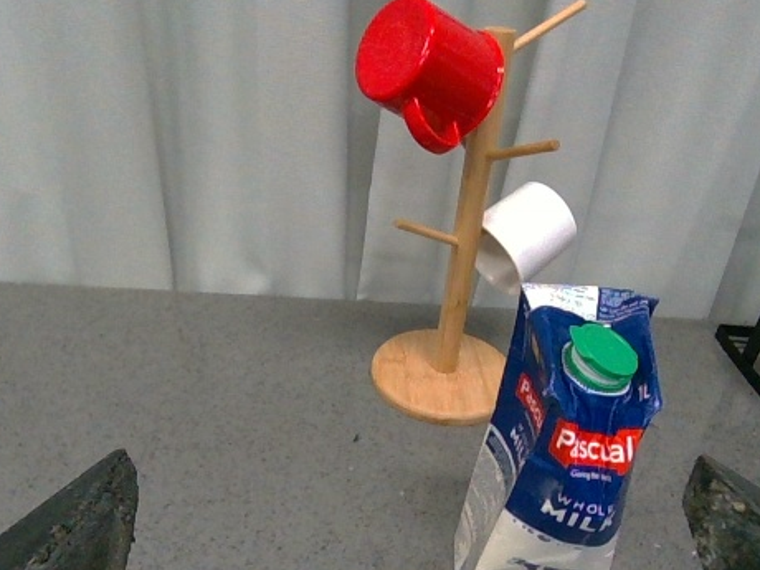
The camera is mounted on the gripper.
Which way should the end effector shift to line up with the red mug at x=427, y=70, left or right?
Right.

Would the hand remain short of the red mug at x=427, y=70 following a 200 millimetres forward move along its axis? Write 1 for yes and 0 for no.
1

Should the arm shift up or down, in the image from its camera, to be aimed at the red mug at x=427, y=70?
Up.

